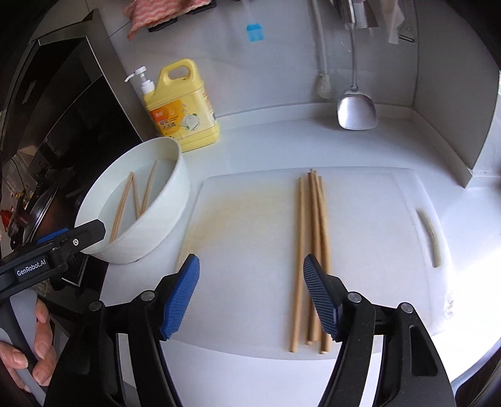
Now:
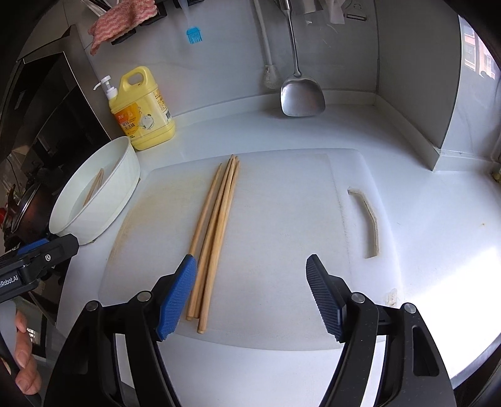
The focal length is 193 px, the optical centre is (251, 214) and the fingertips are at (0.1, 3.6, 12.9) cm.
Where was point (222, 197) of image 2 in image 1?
[320, 215]
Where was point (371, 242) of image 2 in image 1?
[433, 255]
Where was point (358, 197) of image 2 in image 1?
[421, 215]
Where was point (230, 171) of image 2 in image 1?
[318, 187]
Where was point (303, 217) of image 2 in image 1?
[390, 235]
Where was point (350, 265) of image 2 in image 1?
[426, 275]
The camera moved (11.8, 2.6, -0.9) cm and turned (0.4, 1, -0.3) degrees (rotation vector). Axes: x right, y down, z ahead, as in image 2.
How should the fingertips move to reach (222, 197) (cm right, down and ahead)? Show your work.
Match in image 1: (320, 215)
Lens distortion: small
Corrected for the turn = (320, 215) rotated by (-0.4, -1, 0.3) degrees = (316, 217)
Shift in x = 316 - 222 = 94 px
Pixels from centre = 316 - 251 = 65 px
Depth = (focal length · move right - pixels from centre · move ahead) / shift = (193 · 11.8 - 65 · (-0.9)) / 94 = (2277.4 - (-58.5)) / 94 = 2335.9 / 94 = 24.9 cm
Right of the camera = (x - centre x) · depth / focal length = (222 - 251) · 24.9 / 193 = -3.7 cm
Down from the camera = (y - centre y) · depth / focal length = (197 - 214) · 24.9 / 193 = -2.2 cm
From the fingertips = (right, down, depth) - fingertips = (-3.7, -2.2, 24.9) - (0.1, 3.6, 12.9) = (-3.8, -5.8, 12.0) cm
Is that point where the fingertips would close? no
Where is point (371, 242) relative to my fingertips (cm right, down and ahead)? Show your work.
Match in image 1: (433, 255)
Lens distortion: too large to triangulate
Estimated depth ≈ 18.1 cm
Right of the camera ≈ 13.1 cm
Down from the camera ≈ 3.1 cm
From the fingertips = (right, down, depth) - fingertips = (13.1, 3.1, 18.1) - (0.1, 3.6, 12.9) = (13.0, -0.5, 5.2) cm
Is that point where the fingertips would close? no
